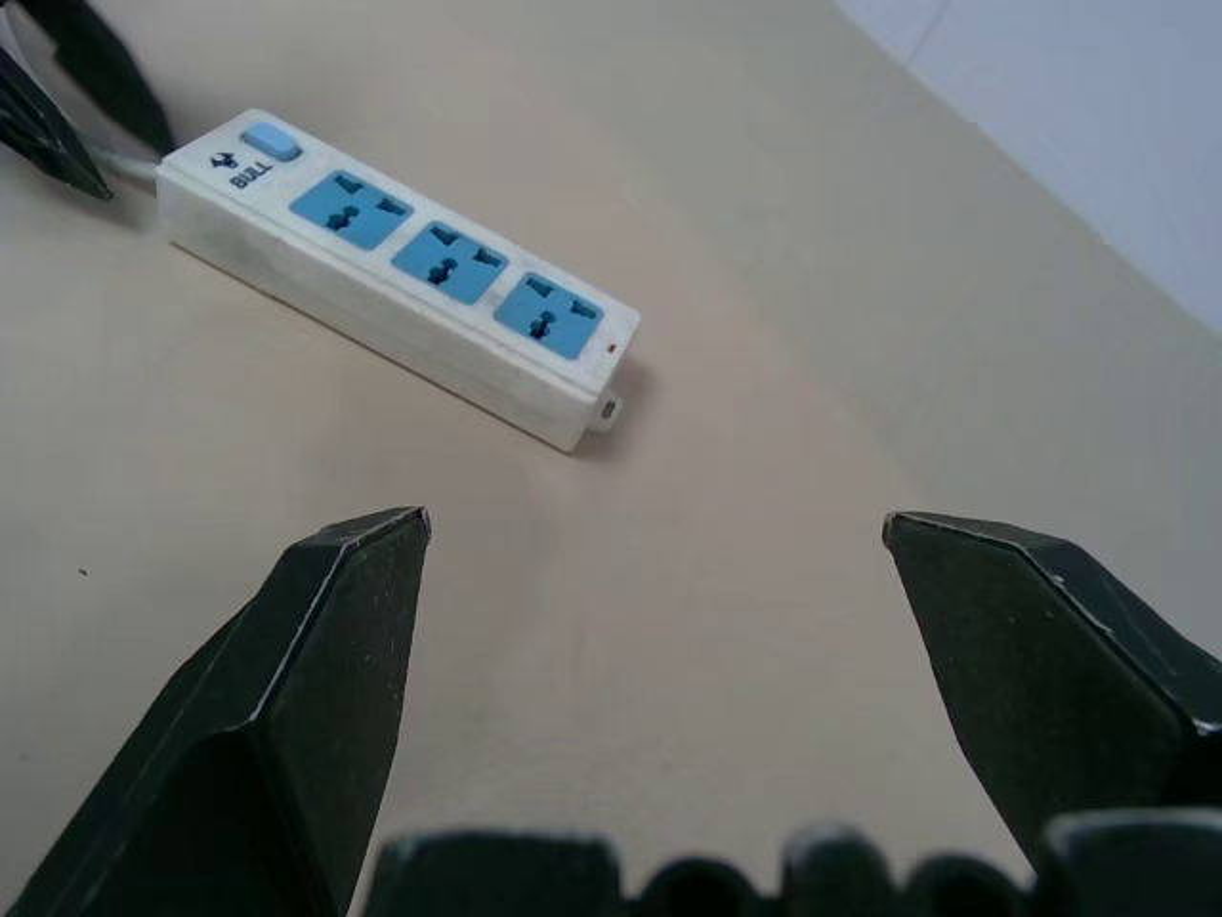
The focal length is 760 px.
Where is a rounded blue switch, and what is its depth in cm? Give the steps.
Location: (270, 138)
Edges: (246, 128), (299, 154)
Apparent span = √((299 − 246)² + (154 − 128)²) = 59 px
True span ≈ 2.0 cm
Depth = focal length × true span ÷ apparent span = 760 × 2.0 ÷ 59 = 25.8 cm
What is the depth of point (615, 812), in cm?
20.6
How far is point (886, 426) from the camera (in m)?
0.341
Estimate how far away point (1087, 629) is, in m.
0.065
